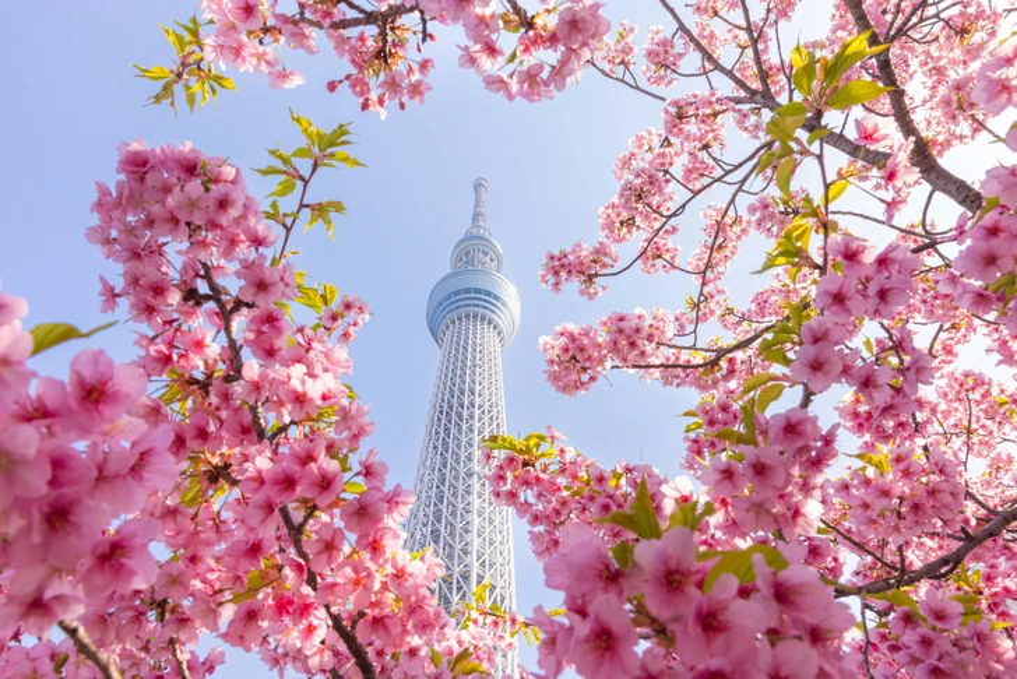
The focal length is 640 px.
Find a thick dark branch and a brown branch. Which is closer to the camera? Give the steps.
Thick dark branch: pixel (706, 362), depth ≈ 76.3 cm
Brown branch: pixel (232, 341), depth ≈ 46.1 cm
Compare the depths: 46.1 < 76.3
Closer: brown branch
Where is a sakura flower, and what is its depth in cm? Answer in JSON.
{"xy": [668, 573], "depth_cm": 26.0}
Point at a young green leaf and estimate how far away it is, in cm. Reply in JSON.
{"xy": [60, 334], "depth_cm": 22.8}
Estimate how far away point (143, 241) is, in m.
0.449
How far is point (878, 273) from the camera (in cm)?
42.9
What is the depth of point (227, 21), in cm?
54.2
